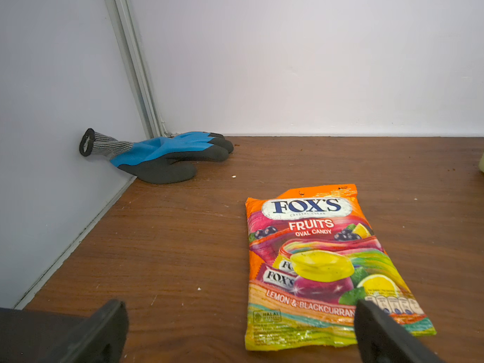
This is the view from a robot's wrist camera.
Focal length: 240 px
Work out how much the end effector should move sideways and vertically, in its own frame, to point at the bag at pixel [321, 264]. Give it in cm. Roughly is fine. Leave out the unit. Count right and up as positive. 8, -8
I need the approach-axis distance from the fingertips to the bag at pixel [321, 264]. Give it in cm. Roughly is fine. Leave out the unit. 9
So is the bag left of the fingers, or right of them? right
